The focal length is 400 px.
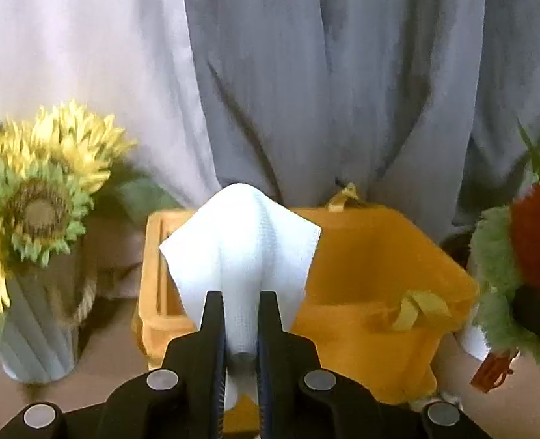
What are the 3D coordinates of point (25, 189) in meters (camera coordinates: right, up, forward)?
(-0.167, 0.019, 0.237)

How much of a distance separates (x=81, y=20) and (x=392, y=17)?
0.36 meters

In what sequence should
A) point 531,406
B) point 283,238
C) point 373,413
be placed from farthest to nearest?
point 531,406 → point 283,238 → point 373,413

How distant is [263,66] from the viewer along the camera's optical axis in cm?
38.7

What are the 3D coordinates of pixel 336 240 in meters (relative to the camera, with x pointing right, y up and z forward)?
(0.078, -0.025, 0.469)

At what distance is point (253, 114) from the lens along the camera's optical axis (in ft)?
1.42

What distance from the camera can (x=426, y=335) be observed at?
1.093ft

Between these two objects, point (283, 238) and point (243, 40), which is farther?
point (243, 40)

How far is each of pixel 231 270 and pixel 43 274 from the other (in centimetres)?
22.5

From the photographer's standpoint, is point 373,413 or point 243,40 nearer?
point 373,413

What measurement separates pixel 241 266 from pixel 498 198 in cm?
51.9

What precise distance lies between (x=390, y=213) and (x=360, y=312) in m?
0.21

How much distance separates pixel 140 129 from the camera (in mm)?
399

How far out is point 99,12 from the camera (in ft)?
1.08

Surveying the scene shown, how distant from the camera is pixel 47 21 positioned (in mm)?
341

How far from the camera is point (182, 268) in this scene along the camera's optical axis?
0.14 m

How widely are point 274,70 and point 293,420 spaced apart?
14.48 inches

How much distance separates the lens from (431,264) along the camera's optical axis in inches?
15.11

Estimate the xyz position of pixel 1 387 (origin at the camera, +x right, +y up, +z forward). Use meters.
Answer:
(-0.276, -0.182, 0.324)

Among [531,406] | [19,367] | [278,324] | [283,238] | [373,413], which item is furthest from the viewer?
[531,406]

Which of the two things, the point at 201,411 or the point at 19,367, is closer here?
the point at 201,411

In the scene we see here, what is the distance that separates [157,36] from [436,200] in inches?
14.71

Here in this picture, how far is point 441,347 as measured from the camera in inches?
18.13
